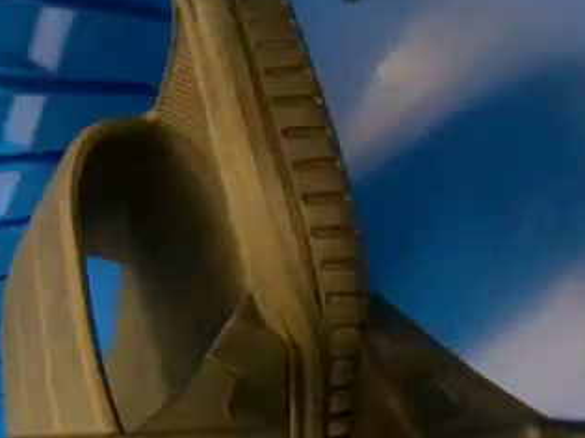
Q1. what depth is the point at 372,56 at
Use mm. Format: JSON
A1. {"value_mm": 200}

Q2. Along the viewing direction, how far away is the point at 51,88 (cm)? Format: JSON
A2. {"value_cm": 20.1}

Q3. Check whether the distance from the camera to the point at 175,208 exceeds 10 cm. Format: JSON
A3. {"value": true}

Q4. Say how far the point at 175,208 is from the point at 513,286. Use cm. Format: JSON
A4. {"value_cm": 10.5}

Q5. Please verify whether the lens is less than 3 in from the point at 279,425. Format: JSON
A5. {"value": true}

